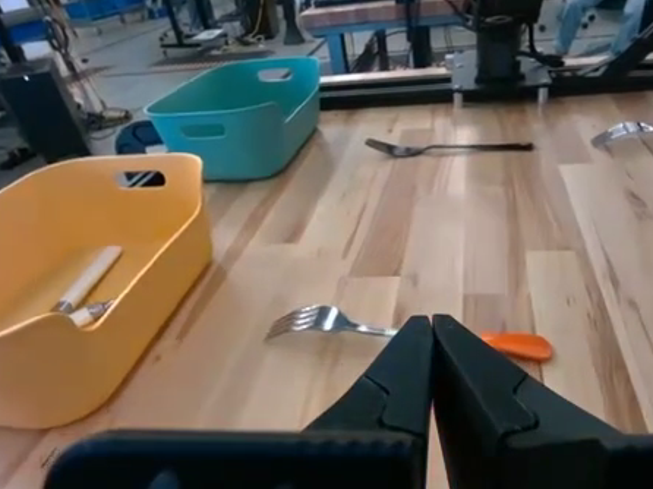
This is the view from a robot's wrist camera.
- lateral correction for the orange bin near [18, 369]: Left
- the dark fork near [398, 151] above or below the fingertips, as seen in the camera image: Above
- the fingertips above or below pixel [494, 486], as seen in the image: Above
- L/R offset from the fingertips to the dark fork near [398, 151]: 3 millimeters to the left
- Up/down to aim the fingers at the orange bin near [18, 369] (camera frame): Down
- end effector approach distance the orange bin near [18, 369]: 93 millimeters
